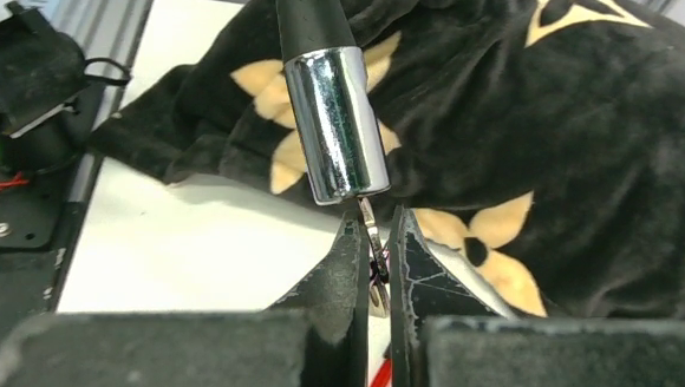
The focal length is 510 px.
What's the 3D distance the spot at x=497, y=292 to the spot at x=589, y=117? 184 millimeters
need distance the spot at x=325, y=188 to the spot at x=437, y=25 326 millimeters
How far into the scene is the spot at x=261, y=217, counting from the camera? 502 millimeters
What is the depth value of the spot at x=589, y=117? 397 millimeters
